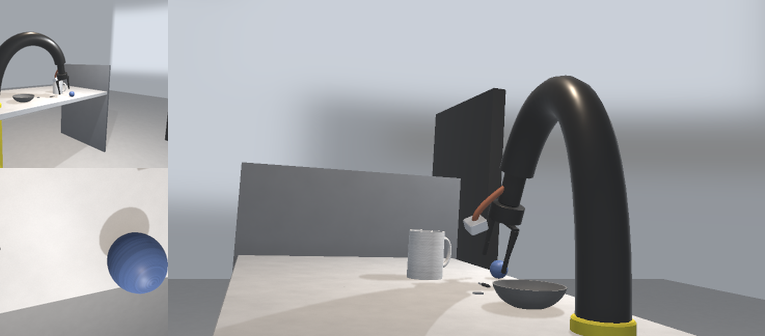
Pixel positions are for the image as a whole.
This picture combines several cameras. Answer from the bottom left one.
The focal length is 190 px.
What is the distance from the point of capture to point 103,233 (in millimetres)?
144

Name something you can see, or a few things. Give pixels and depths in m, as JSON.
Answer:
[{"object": "ball", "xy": [137, 263], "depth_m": 0.119}]

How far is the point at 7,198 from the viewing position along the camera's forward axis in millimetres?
109

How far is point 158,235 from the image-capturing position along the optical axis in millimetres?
161

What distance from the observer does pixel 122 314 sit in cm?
136.9

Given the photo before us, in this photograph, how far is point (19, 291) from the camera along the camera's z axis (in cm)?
15.5
